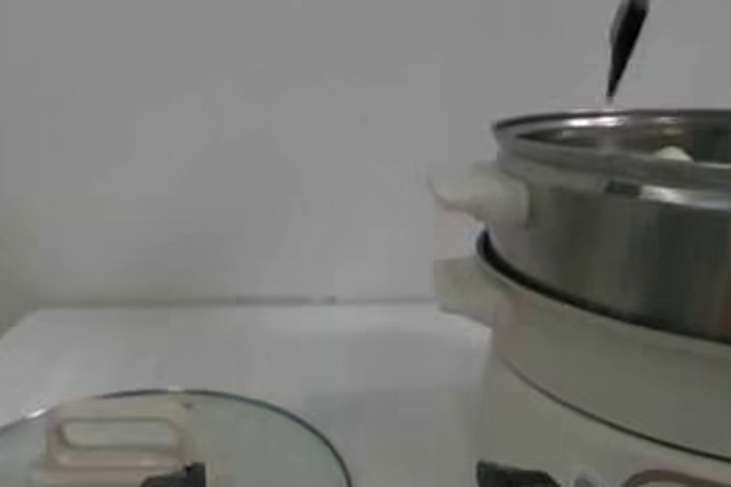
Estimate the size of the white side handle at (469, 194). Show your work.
True size: about 4.8 cm
Endpoints: (434, 194), (528, 194)
Size in pixels = 528 - 434 = 94 px
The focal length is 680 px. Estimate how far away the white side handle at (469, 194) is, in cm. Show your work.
Distance from the camera = focal length * true size / size in pixels = 680 * 4.8 / 94 = 34.7 cm
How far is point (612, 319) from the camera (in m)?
0.30
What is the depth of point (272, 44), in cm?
65.9
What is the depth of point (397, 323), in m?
0.70
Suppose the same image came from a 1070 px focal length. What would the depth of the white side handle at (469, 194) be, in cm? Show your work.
Distance from the camera = focal length * true size / size in pixels = 1070 * 4.8 / 94 = 54.6 cm
